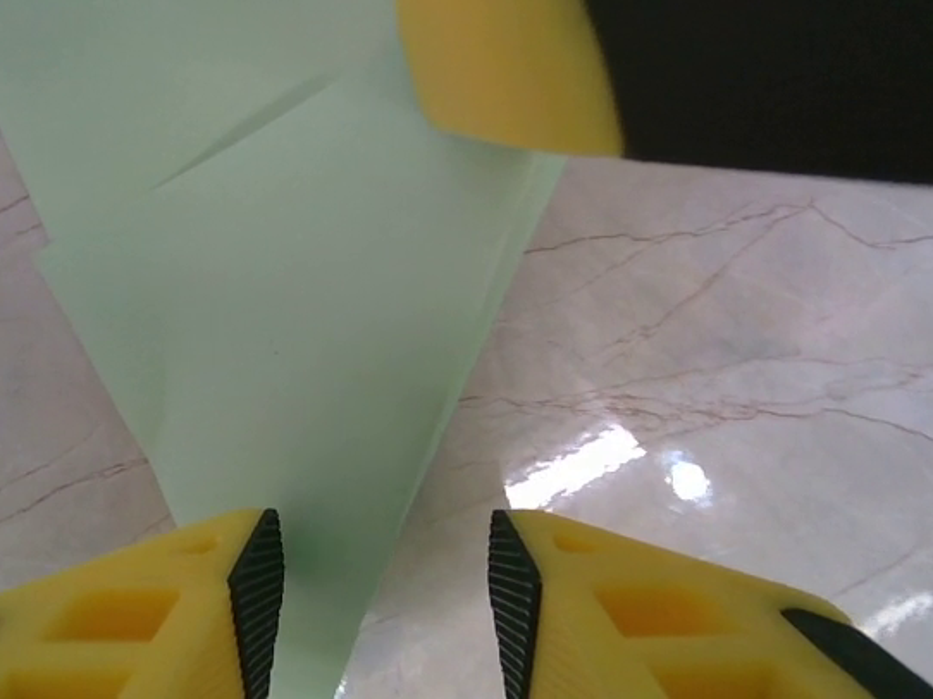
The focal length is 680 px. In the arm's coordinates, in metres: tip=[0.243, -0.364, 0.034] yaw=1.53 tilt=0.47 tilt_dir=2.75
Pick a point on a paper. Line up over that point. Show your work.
Paper: at (283, 315)
Going straight down, the gripper lands at: (365, 502)
Error right in the picture: about -0.013 m
Error up in the picture: about 0.030 m
Picture right, in the arm's axes = (cos(yaw), sin(yaw)) = (cos(1.53), sin(1.53)) = (0.041, 0.999)
Picture up, in the arm's axes = (-sin(yaw), cos(yaw)) = (-0.999, 0.041)
Move = error right * picture right + error up * picture up = -0.013 * (0.041, 0.999) + 0.030 * (-0.999, 0.041) = (-0.031, -0.012) m
Target = tip + move = (0.243, -0.364) + (-0.031, -0.012) = (0.212, -0.376) m
Length of the move = sqrt((-0.031)^2 + (-0.012)^2) = 0.033 m
Lined up before moving (within 0.02 m)? 0.033 >= 0.02, so no
